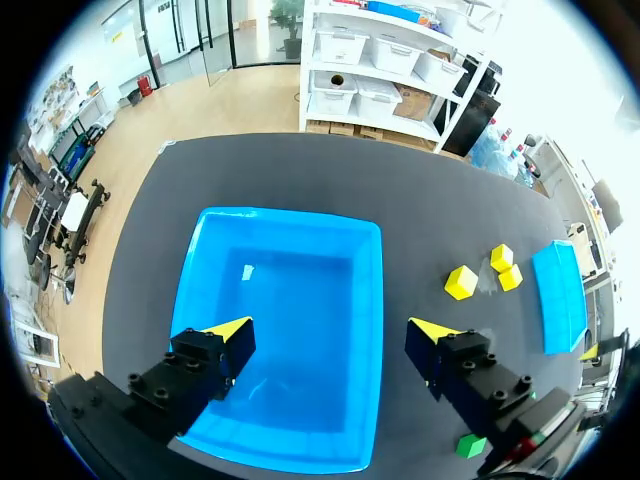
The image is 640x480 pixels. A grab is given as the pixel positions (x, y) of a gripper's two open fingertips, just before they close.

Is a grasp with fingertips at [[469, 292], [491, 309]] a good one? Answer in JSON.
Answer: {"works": false, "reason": "misses"}

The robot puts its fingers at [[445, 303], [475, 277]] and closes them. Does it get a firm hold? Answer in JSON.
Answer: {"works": true}

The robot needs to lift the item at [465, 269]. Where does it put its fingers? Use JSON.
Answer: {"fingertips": [[448, 302], [463, 265]]}

